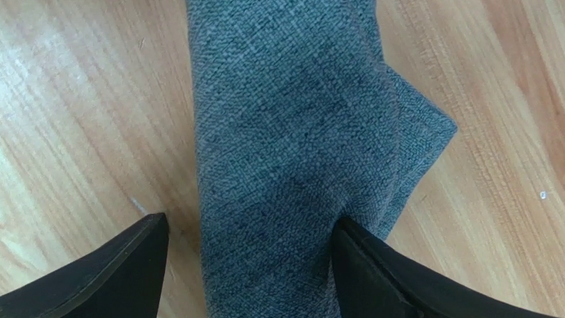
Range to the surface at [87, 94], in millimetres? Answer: Its depth is about 139 millimetres.
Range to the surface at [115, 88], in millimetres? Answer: Its depth is about 141 millimetres.
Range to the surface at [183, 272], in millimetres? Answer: Its depth is about 155 millimetres.
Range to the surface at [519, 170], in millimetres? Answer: Its depth is about 184 millimetres.
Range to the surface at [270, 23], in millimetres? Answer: Its depth is about 126 millimetres.
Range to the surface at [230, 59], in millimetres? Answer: Its depth is about 126 millimetres.
